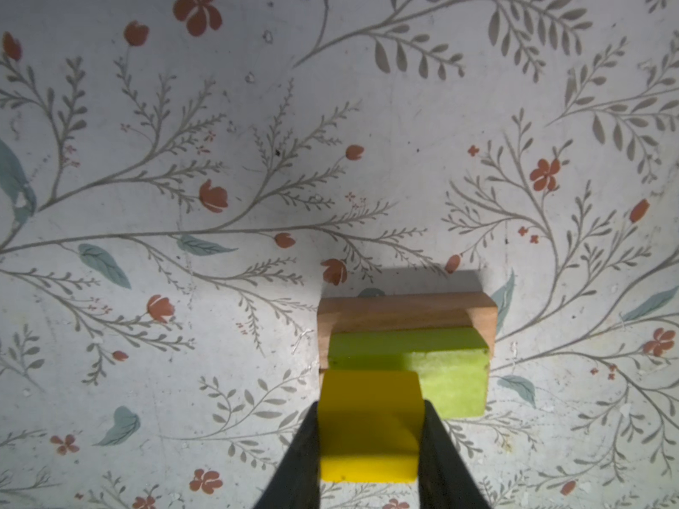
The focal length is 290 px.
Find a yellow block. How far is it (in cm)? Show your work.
Position in the image: (370, 405)
Endpoints: (319, 425), (422, 427)
Size in the image = sqrt((422 - 319)^2 + (427 - 425)^2) = 103 px
True size: about 3.0 cm
Depth = focal length * true size / size in the image = 290 * 3.0 / 103 = 8.4 cm
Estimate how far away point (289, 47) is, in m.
0.103
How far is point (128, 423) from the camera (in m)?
0.139
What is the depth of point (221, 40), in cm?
10.1
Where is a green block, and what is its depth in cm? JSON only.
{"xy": [444, 354], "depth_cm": 10.6}
